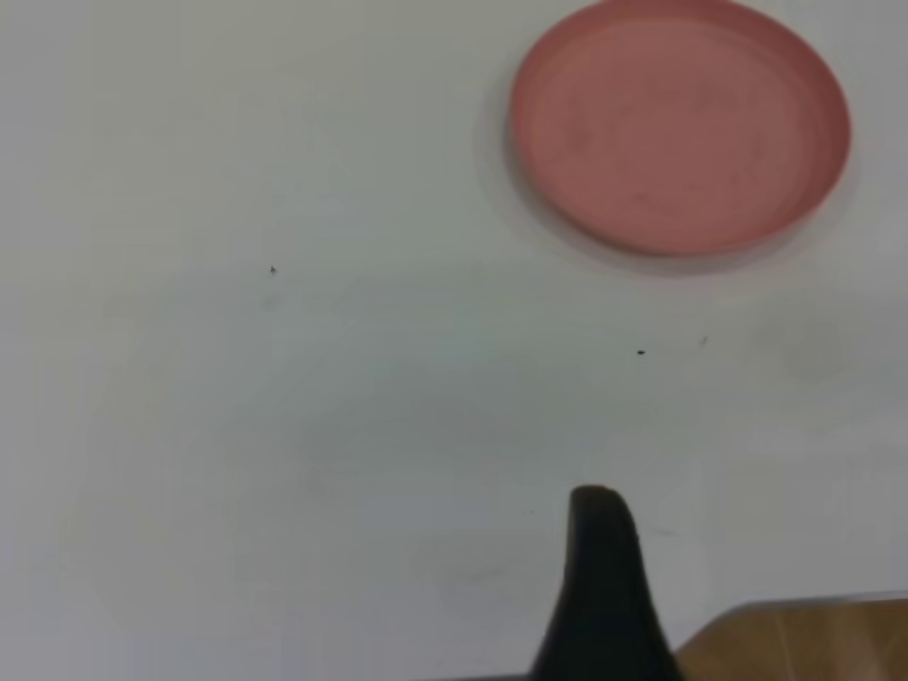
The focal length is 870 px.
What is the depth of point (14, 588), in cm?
42.2
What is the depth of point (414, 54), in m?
0.56
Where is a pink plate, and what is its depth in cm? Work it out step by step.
Position in the image: (683, 126)
Opposite edges: (511, 126), (849, 126)
Size in the image = 849 - 511 = 338 px
Real size ≈ 19.9 cm
Distance from the camera = focal length × real size / size in the image = 870 × 19.9 / 338 = 51.2 cm
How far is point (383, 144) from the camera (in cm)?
53.4
